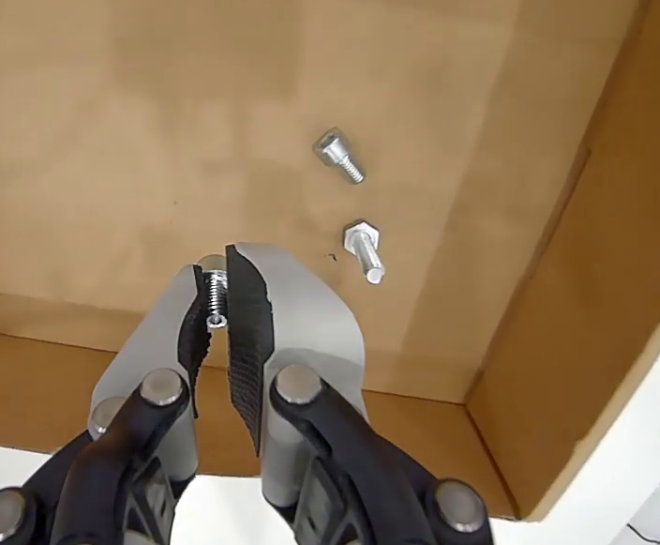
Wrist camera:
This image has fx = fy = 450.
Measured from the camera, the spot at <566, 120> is 17.8 centimeters away.
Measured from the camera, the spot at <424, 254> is 19.8 centimeters away.
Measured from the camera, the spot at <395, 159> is 17.9 centimeters away.
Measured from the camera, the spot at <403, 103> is 17.0 centimeters away.
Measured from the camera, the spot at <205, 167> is 17.3 centimeters away.
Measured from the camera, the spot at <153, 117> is 16.2 centimeters away.
